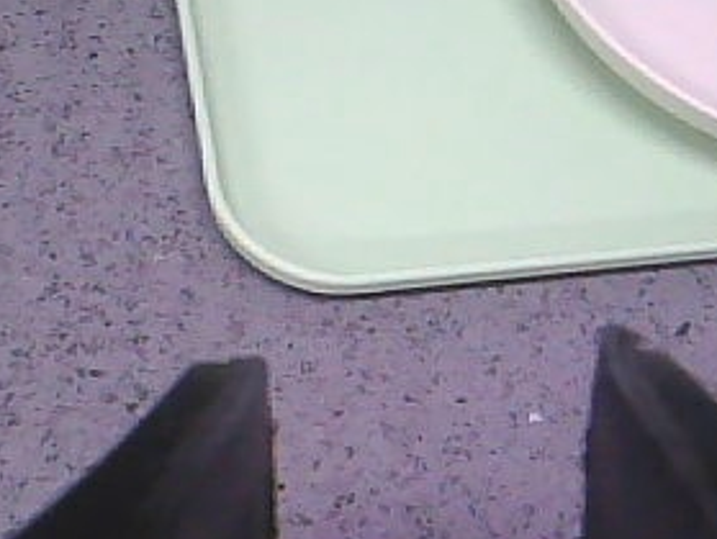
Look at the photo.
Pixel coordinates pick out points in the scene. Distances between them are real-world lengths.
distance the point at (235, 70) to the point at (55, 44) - 2.0 inches
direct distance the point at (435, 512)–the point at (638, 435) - 8.3 inches
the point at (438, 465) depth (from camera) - 12.4 inches
